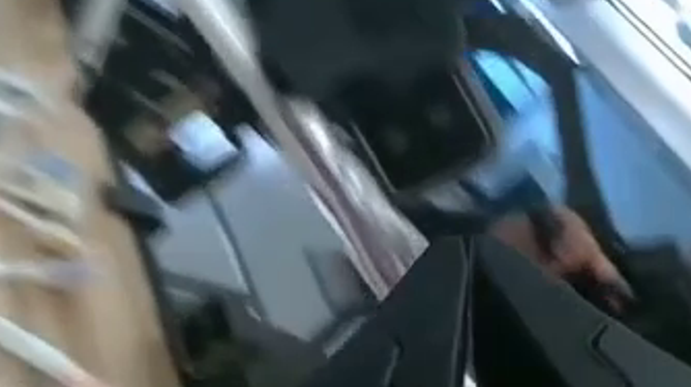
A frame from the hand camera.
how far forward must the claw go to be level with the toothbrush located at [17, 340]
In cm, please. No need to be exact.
About 19 cm
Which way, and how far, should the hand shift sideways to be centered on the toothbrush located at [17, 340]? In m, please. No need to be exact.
0.22 m left
